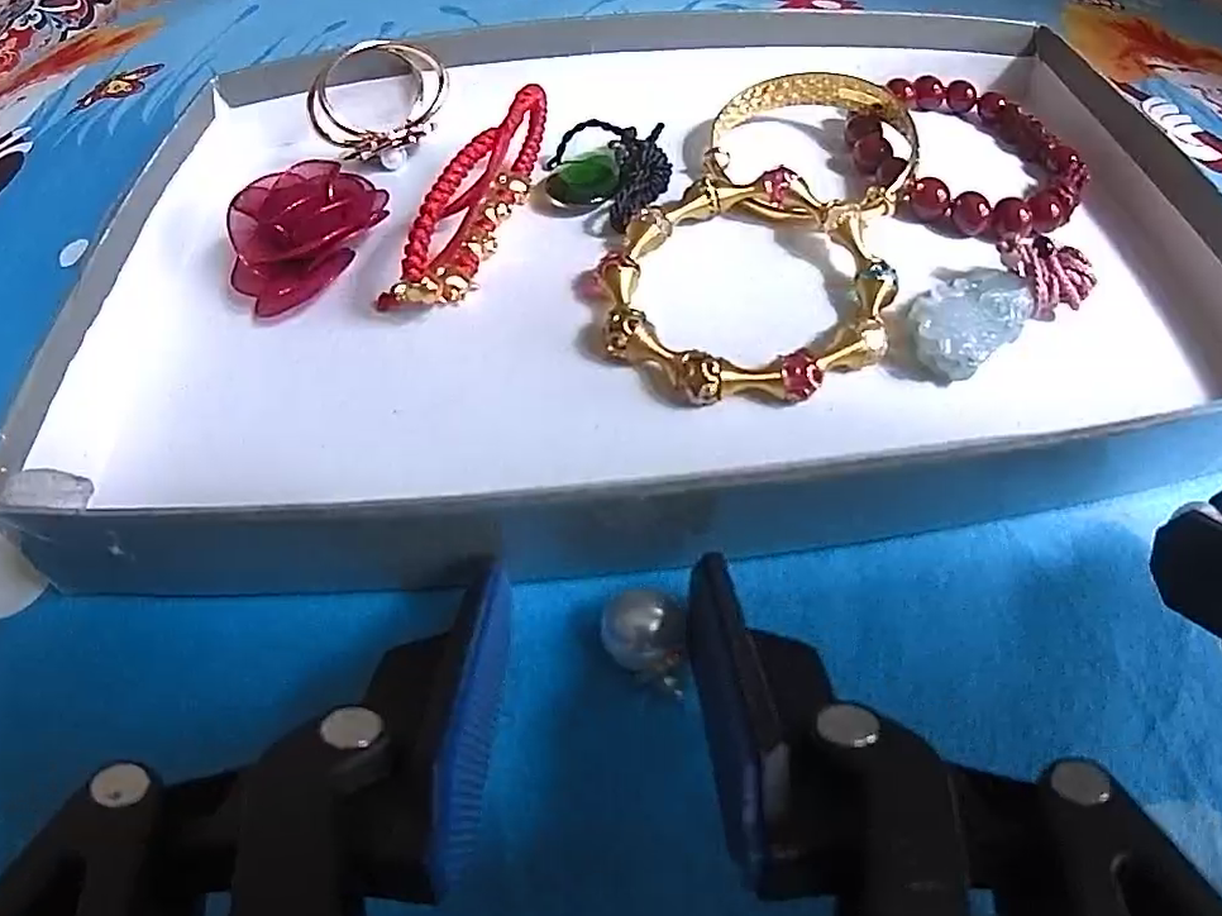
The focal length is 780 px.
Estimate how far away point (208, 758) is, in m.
0.112
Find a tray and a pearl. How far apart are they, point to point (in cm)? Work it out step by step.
Tray: pixel (630, 525), depth ≈ 12.1 cm
Pearl: pixel (640, 628), depth ≈ 12.0 cm
Difference across the image ≈ 1.7 cm
Depth difference = 12.1 - 12.0 = 0.1 cm
Total distance = √(difference across the image² + depth difference²) = √(1.7² + 0.1²) = 1.7 cm
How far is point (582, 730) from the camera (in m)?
0.117
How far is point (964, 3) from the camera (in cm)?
32.1
